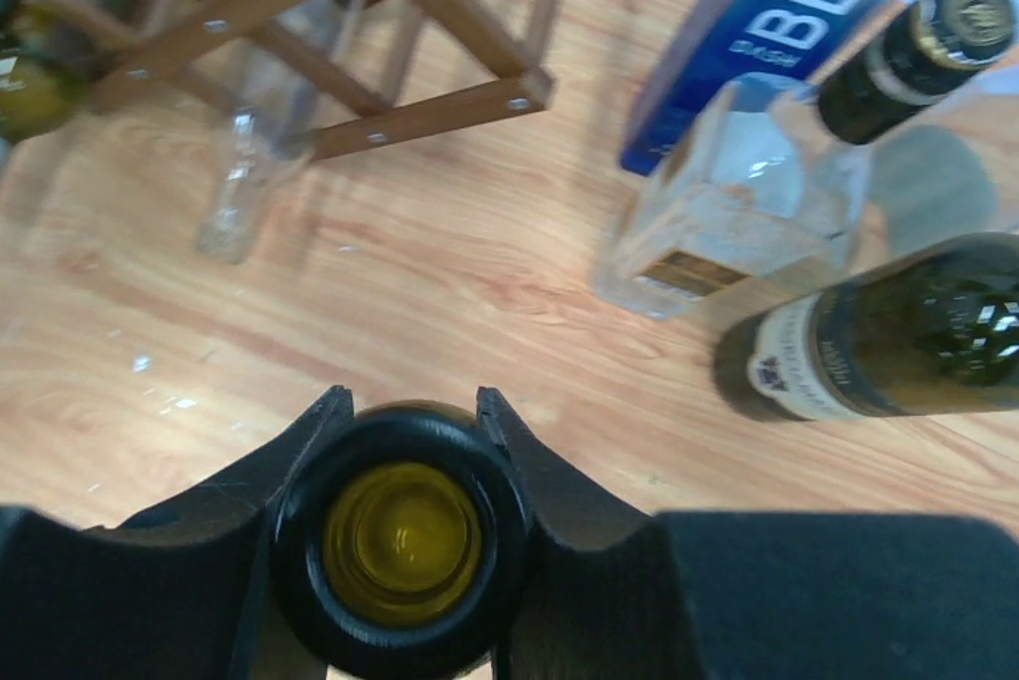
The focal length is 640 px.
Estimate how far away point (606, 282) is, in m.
0.417
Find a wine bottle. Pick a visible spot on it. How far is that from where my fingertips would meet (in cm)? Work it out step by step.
Where the fingertips would meet: pixel (415, 405), depth ≈ 14.9 cm
Wine bottle: pixel (935, 337), depth ≈ 25.5 cm
Forward = object depth - fingertip depth = 25.5 - 14.9 = 10.6 cm
Right of the fingertips ≈ 20.7 cm
Down from the fingertips ≈ -1.3 cm
Total distance = √(forward² + right² + down²) = √(10.6² + 20.7² + (-1.3)²) = 23.3 cm
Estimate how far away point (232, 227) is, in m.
0.374
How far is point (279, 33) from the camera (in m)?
0.309
